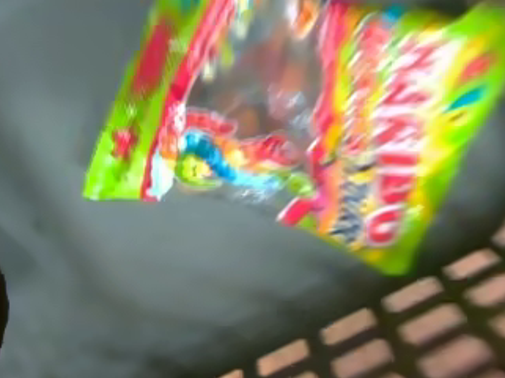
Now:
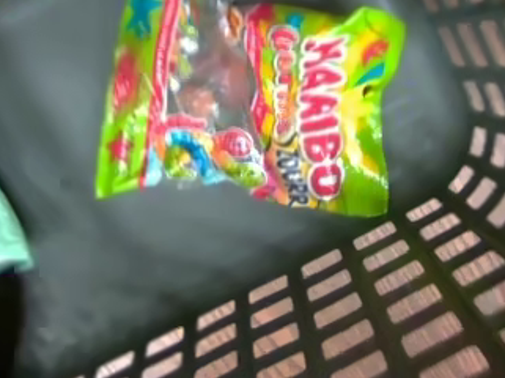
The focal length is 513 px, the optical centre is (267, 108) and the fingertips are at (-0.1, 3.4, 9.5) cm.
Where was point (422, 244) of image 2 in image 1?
[476, 311]
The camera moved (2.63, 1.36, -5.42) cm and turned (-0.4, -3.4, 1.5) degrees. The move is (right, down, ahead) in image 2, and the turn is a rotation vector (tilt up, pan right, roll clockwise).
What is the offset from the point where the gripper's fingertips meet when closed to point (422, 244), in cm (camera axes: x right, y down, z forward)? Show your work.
In image 1: (476, 311)
Lens distortion: small
Corrected for the turn = (476, 311) rotated by (0.4, 3.4, -1.5) degrees = (517, 306)
Parallax in x = 517 - 422 = 95 px
Pixels from centre = 517 - 267 = 250 px
Depth = (focal length * move right - pixels from centre * move ahead) / parallax = (513 * 2.63 - 250 * (-5.42)) / 95 = (1349.19 - (-1355)) / 95 = 2704.19 / 95 = 28.5 cm
Right of the camera = (x - centre x) * depth / focal length = (422 - 267) * 28.5 / 513 = 8.6 cm
Down from the camera = (y - centre y) * depth / focal length = (244 - 108) * 28.5 / 513 = 7.6 cm
From the fingertips = (right, down, depth) - fingertips = (8.6, 7.6, 28.5) - (-0.1, 3.4, 9.5) = (8.7, 4.2, 19.0) cm
Between the fingers? no
